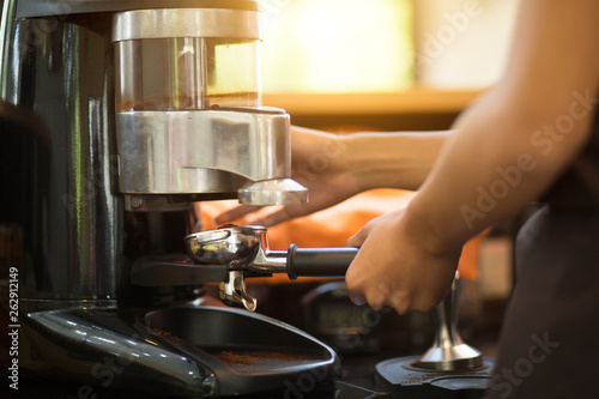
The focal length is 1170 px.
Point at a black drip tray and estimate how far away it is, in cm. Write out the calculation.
Position in the image: (246, 350)
Opposite edges: (145, 319), (339, 374)
Size in pixels = sqrt((339 - 145)^2 + (374 - 319)^2) = 202 px
Physical size ≈ 17.0 cm
Distance from the camera = focal length * physical size / size in pixels = 1170 * 17.0 / 202 = 98.5 cm
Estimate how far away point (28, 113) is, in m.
0.99
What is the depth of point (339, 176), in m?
1.18
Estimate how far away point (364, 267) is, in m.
0.89
